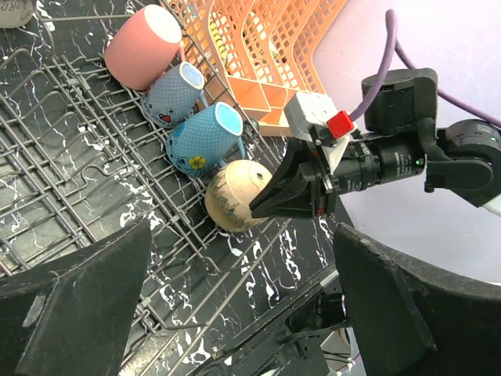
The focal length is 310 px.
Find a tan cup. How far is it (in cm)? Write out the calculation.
Position in the image: (236, 186)
Edges: (233, 231), (241, 160)
Apparent size = sqrt((241 - 233)^2 + (231 - 160)^2) = 71 px
Physical size ≈ 10.3 cm
Depth = focal length * physical size / apparent size = 310 * 10.3 / 71 = 45.0 cm
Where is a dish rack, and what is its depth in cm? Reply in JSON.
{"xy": [84, 168], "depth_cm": 38.2}
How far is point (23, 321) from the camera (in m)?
0.06
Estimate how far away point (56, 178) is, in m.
0.36
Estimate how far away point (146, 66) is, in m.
0.43
